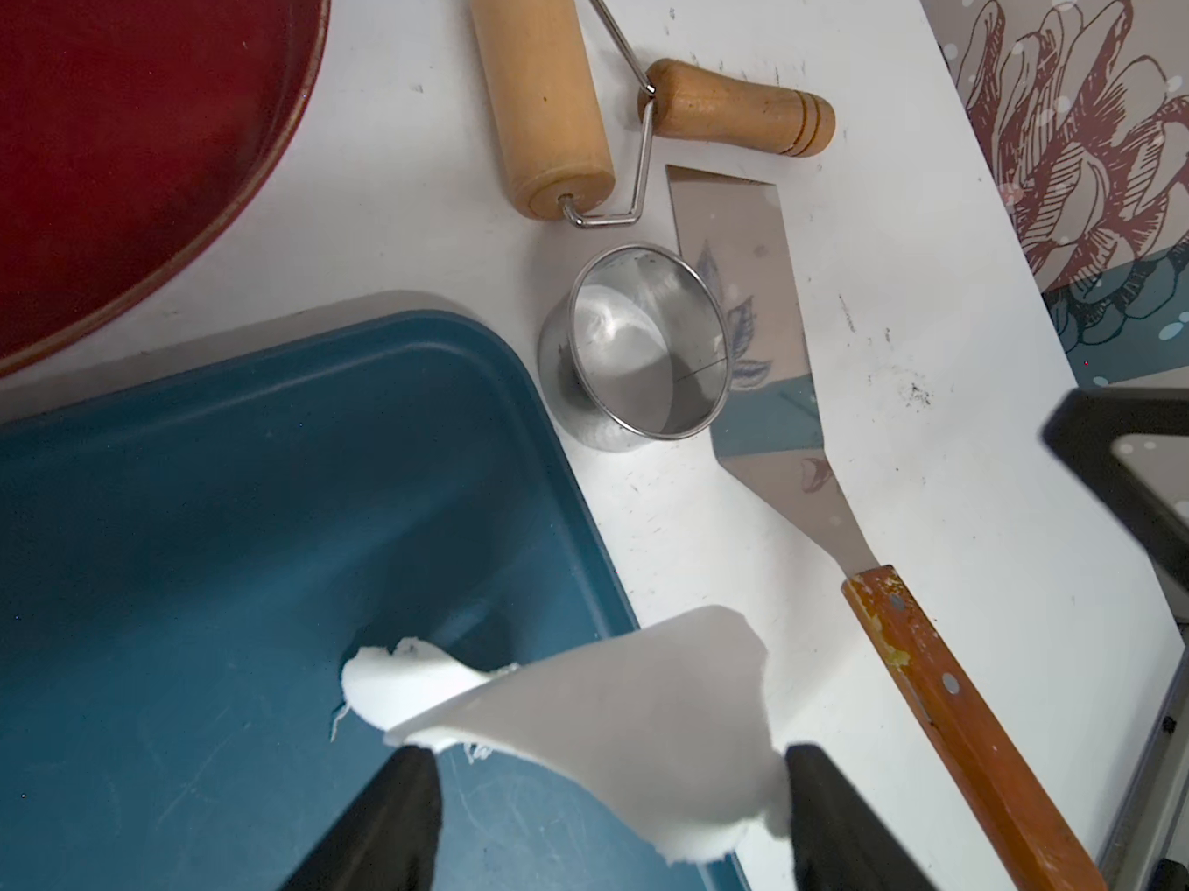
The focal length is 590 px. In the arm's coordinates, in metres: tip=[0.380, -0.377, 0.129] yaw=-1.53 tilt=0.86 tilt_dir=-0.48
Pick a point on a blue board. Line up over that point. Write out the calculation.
Blue board: at (86, 596)
Spot straight below the gripper: (454, 690)
Offset right in the picture ≈ -0.091 m
Offset up in the picture ≈ 0.026 m
Picture right, in the arm's axes = (cos(yaw), sin(yaw)) = (cos(-1.53), sin(-1.53)) = (0.041, -0.999)
Picture up, in the arm's axes = (-sin(yaw), cos(yaw)) = (0.999, 0.041)
Move = offset right * picture right + offset up * picture up = -0.091 * (0.041, -0.999) + 0.026 * (0.999, 0.041) = (0.022, 0.092) m
New position = tip + move = (0.380, -0.377) + (0.022, 0.092) = (0.402, -0.285) m
Length of the move = sqrt(0.022^2 + 0.092^2) = 0.095 m
Lined up before moving (within 0.02 m)? 0.095 >= 0.02, so no
